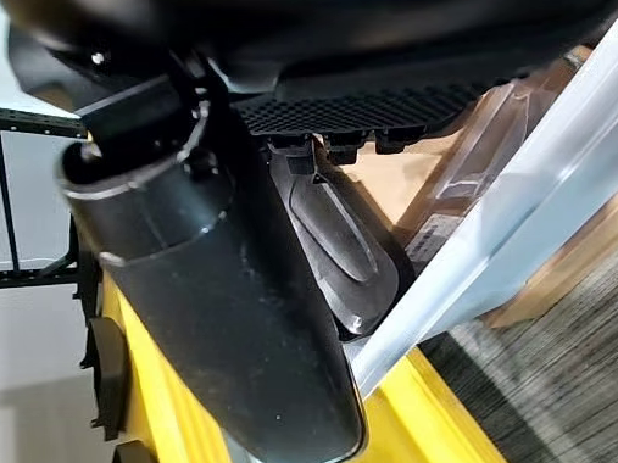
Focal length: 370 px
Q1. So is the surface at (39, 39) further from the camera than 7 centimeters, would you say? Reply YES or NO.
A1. NO.

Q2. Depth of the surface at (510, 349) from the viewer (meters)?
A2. 0.671 meters.

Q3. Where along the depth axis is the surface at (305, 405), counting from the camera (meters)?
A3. 0.091 meters.

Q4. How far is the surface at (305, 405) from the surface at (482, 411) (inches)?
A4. 30.4 inches.

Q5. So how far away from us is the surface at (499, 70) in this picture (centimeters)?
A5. 6.1 centimeters.

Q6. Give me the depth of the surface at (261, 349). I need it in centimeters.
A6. 8.1 centimeters.

